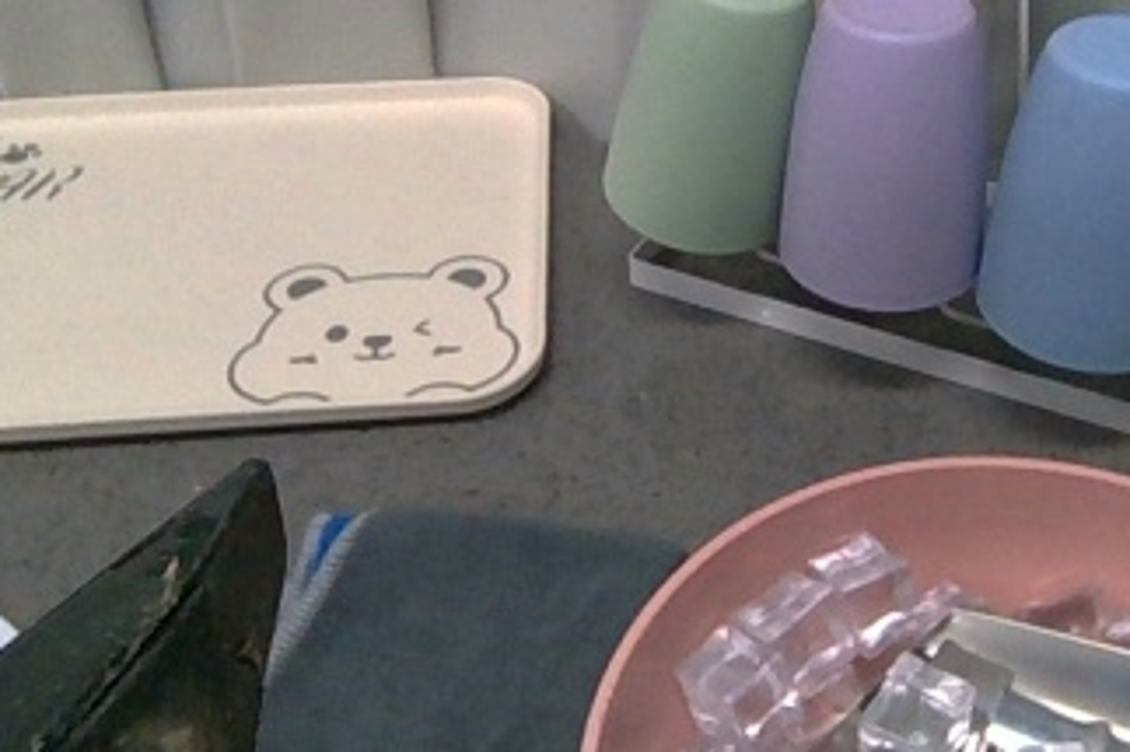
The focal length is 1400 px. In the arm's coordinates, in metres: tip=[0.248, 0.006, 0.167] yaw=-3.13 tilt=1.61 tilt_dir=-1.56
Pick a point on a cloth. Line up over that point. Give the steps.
Cloth: at (442, 638)
Spot straight below the gripper: below the image
Gap right in the image ~ -0.100 m
Gap up in the image ~ 0.238 m
Image right, in the arm's axes = (cos(yaw), sin(yaw)) = (cos(-3.13), sin(-3.13)) = (-1.000, -0.012)
Image up, in the arm's axes = (-sin(yaw), cos(yaw)) = (0.012, -1.000)
Move = gap right * image right + gap up * image up = -0.100 * (-1.000, -0.012) + 0.238 * (0.012, -1.000) = (0.103, -0.237) m
Goal = tip + move = (0.248, 0.006) + (0.103, -0.237) = (0.351, -0.231) m
Distance to move = sqrt(0.103**2 + (-0.237)**2) = 0.258 m
Lined up already (within 0.02 m)? 0.258 >= 0.02, so no
